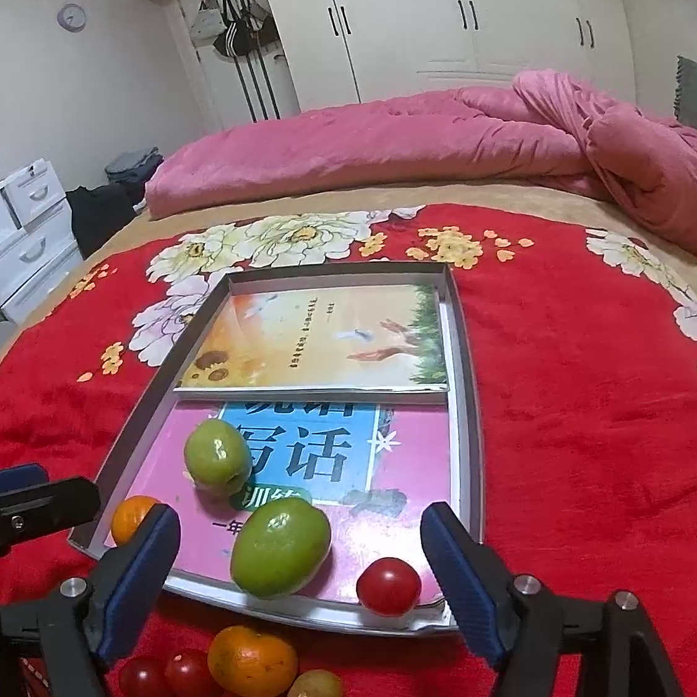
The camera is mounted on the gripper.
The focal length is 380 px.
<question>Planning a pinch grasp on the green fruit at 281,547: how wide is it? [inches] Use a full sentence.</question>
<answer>A gripper closing on the green fruit at 281,547 needs an opening of about 1.6 in.</answer>
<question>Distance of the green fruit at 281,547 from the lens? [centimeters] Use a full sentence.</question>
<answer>Seen from the camera, the green fruit at 281,547 lies at a depth of 16.4 cm.</answer>
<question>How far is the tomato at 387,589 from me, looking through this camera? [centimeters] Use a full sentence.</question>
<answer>In camera coordinates, the tomato at 387,589 has a depth of 15.2 cm.</answer>
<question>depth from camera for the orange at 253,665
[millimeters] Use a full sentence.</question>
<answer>From where the picture was taken, the orange at 253,665 is about 137 mm away.</answer>
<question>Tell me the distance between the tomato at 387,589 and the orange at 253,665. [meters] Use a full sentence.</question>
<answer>The direct distance between the tomato at 387,589 and the orange at 253,665 works out to 0.069 m.</answer>
